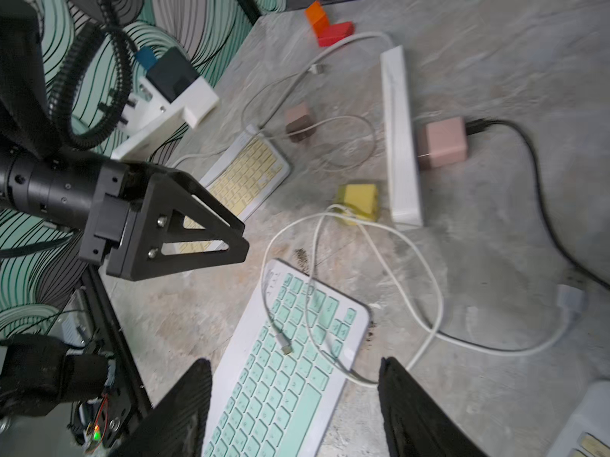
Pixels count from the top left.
What is the two-direction offset between the gripper axis and the power strip located at (403, 183)?
(A) left: 4.5 inches / up: 0.2 inches
(B) right: 4.5 inches / up: 0.2 inches
Answer:
B
Does the yellow keyboard located at (253, 167) appear on the right-hand side relative to the gripper?
(A) No
(B) Yes
Answer:
A
Moving forward 2 inches along where it's aimed, does the hand stay short of the mint keyboard located at (284, 386)?
(A) No
(B) Yes
Answer:
B
How much further along its pointing direction must the tool tip go to reach the level of the power strip located at (403, 183)?
(A) 15.1 inches
(B) 29.9 inches
(C) 7.6 inches
Answer:
C
From the camera, how far is the yellow keyboard located at (253, 167)?
(A) 16.9 inches
(B) 3.7 inches
(C) 7.9 inches
Answer:
A
